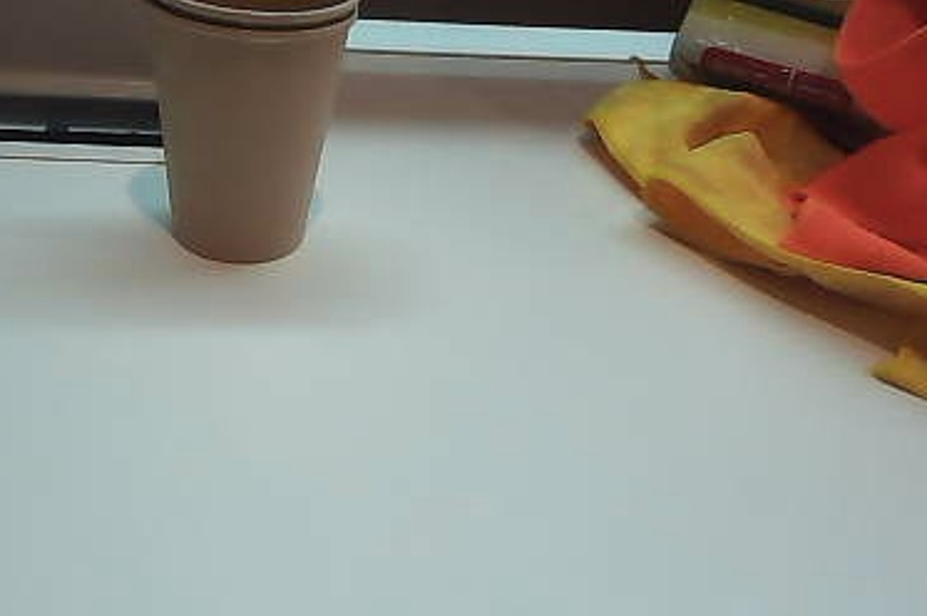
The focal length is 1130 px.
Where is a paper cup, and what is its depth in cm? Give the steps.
Location: (244, 108)
Endpoints: (160, 106), (334, 106)
Size in pixels = 334 - 160 = 174 px
True size ~ 6.3 cm
Depth = focal length * true size / size in pixels = 1130 * 6.3 / 174 = 40.9 cm
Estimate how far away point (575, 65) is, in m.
0.641
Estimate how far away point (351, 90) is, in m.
0.589
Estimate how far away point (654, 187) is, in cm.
47.9
